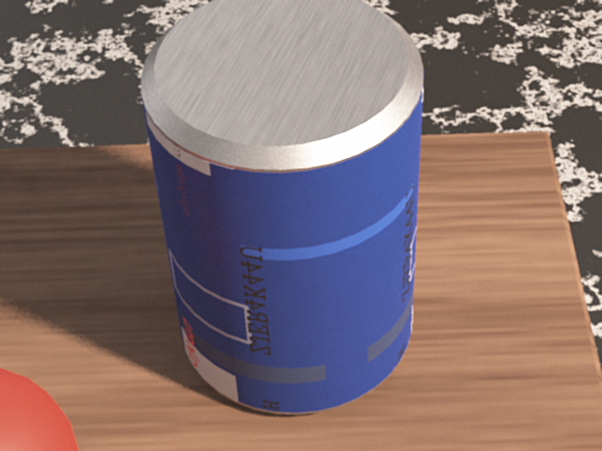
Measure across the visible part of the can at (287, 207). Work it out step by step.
Real span ≈ 7.1 cm
Edge pixels: (160, 207), (417, 207)
Span in the image = 417 − 160 = 257 px
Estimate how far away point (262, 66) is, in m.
0.320
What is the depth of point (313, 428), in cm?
37.4
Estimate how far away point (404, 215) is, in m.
0.336
